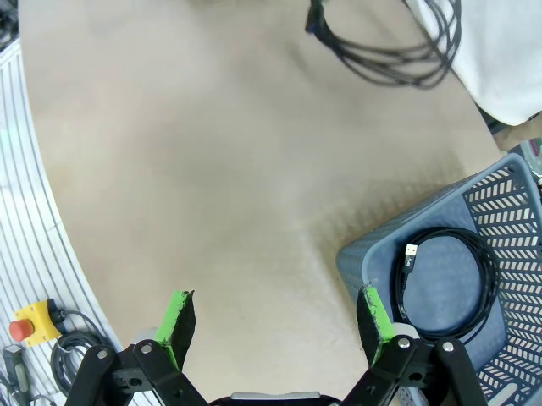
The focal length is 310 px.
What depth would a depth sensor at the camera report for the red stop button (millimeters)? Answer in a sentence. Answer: I'd say 375mm.
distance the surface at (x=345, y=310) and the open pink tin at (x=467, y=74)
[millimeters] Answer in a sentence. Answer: The camera can't see the open pink tin from here.
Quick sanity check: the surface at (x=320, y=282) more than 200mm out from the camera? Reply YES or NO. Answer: YES
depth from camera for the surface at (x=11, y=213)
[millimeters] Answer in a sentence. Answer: That's 472mm.
